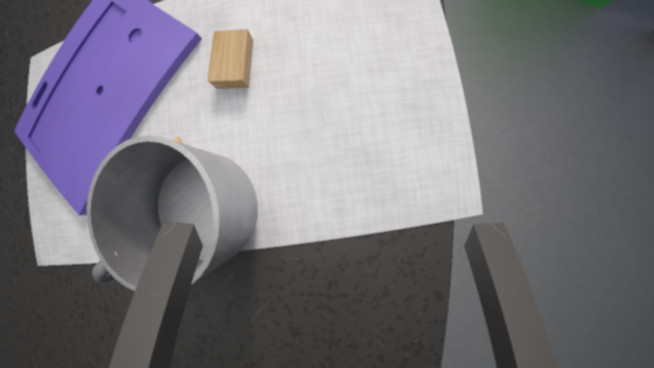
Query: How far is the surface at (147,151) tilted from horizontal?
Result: 90°
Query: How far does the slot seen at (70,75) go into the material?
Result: 0.005 m
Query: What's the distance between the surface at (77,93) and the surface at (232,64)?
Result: 0.157 m
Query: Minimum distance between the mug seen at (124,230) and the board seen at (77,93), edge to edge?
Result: 0.049 m
